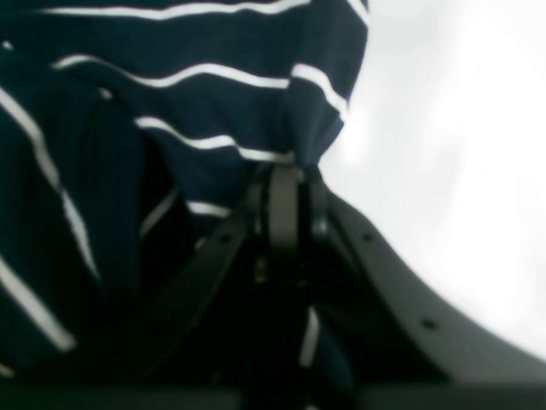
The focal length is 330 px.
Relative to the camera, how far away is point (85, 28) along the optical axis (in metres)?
0.142

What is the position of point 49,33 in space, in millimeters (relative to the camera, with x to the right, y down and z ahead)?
(-92, -71, 143)

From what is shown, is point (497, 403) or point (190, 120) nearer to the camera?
point (497, 403)

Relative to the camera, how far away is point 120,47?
141mm

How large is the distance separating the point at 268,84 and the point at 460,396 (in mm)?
121

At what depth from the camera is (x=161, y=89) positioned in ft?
0.451

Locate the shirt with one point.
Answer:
(297, 151)

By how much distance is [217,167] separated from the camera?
12.9 centimetres

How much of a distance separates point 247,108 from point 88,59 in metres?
0.070

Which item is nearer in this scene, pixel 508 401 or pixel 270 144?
pixel 508 401

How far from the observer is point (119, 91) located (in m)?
0.140

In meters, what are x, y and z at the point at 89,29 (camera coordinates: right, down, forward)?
(-0.075, -0.072, 0.142)

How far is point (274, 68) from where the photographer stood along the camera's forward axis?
13.4 cm

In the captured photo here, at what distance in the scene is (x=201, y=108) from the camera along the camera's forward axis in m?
0.134

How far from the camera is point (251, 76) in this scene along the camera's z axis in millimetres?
134
